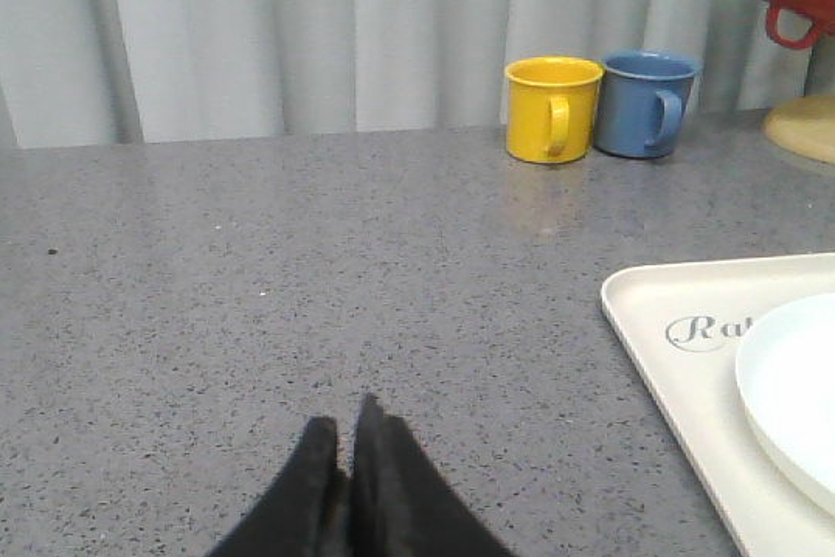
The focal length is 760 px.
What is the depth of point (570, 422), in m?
0.359
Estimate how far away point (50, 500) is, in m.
0.332
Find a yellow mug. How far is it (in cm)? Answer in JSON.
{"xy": [556, 87], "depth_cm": 58.2}
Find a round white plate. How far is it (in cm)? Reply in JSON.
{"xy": [795, 363], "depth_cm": 37.5}
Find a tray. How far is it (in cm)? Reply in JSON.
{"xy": [680, 317], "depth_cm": 42.3}
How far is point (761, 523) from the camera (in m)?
0.303
